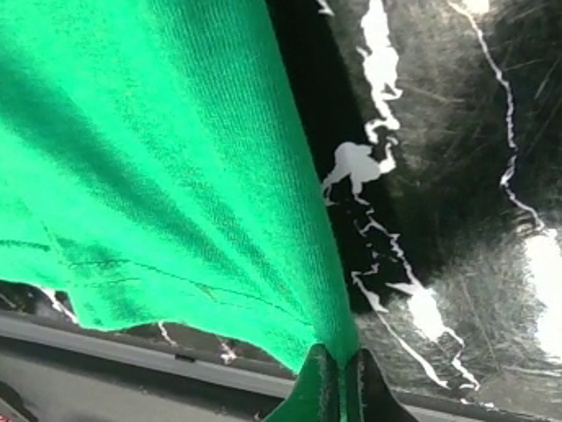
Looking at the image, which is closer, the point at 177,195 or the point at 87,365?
the point at 177,195

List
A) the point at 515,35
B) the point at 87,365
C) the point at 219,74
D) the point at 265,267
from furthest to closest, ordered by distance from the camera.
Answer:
the point at 87,365 → the point at 265,267 → the point at 219,74 → the point at 515,35

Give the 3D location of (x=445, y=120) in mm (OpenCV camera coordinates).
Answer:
(26, -15, 103)

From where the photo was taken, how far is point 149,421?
30.3 centimetres

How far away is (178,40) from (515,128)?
55 mm

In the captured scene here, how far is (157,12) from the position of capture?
105mm

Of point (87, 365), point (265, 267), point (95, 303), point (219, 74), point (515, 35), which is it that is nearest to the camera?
point (515, 35)

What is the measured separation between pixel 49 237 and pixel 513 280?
12.7 cm

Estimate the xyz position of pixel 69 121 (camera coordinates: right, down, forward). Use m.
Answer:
(-0.045, -0.019, 0.145)

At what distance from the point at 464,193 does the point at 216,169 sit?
48 mm

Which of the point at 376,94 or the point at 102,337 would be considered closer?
the point at 376,94

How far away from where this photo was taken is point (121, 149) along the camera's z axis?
143mm

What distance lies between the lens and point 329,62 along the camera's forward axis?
107mm

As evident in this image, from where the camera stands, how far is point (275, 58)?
0.351 ft

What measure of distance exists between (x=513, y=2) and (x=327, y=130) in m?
0.042

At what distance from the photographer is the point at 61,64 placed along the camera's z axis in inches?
5.30

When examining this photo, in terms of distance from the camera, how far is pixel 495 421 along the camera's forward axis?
0.158m

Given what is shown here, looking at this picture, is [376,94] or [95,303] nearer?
[376,94]

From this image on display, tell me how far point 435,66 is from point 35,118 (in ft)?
0.302

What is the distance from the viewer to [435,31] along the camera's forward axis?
0.093m

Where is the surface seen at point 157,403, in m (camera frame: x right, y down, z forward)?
(-0.054, 0.084, 0.280)

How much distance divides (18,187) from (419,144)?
10.9 cm

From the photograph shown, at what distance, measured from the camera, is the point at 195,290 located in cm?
16.6
